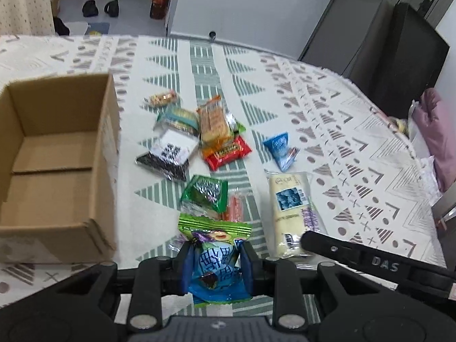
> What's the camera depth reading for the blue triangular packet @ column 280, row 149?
I'd say 38.9 centimetres.
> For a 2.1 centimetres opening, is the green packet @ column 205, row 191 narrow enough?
Nope.
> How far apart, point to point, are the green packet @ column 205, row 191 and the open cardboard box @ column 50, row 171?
I get 20.3 centimetres.
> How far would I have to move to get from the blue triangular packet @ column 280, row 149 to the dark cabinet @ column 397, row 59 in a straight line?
Somewhere around 58.9 centimetres.
